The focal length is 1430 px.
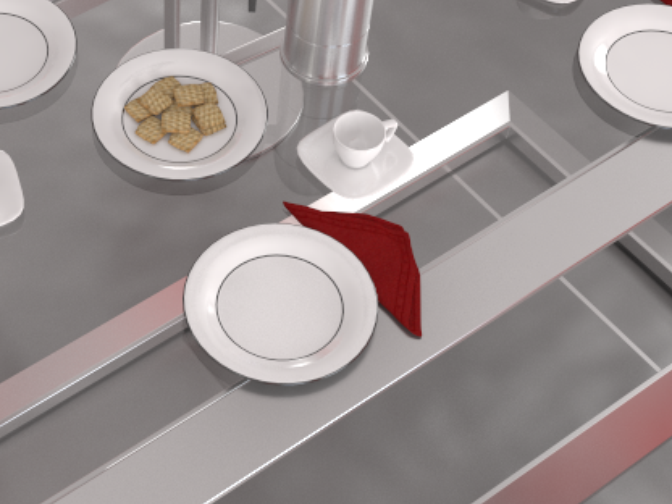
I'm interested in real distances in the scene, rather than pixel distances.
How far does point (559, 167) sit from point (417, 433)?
102cm

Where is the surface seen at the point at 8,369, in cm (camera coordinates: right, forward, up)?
(-35, 152, -13)

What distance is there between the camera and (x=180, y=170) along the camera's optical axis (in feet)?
5.54

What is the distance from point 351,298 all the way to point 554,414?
1.21 meters

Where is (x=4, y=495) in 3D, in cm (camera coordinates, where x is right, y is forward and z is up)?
(-34, 143, -25)

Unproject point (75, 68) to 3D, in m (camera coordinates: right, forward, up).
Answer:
(-0.33, 1.79, 0.23)

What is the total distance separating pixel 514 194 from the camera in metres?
1.73

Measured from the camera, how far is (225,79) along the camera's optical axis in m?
1.79

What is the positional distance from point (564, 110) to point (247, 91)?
1.29 ft

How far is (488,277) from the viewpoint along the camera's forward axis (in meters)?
1.65

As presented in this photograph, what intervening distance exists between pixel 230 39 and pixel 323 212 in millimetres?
303

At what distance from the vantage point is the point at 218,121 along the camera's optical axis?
1738 mm

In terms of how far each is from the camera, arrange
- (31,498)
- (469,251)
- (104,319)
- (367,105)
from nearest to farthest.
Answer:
(31,498) → (104,319) → (469,251) → (367,105)

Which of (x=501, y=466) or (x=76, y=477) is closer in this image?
(x=76, y=477)

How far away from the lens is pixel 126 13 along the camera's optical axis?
1851 mm

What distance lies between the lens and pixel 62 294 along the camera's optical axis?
158 cm

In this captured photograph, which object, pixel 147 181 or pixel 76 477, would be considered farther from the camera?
pixel 147 181

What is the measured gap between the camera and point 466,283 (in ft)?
5.40

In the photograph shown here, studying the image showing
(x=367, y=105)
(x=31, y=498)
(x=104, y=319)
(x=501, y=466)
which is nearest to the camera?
(x=31, y=498)

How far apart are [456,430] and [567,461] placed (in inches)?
8.1

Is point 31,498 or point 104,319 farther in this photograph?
point 104,319

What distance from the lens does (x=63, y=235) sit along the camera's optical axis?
1631mm

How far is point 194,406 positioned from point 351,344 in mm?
184
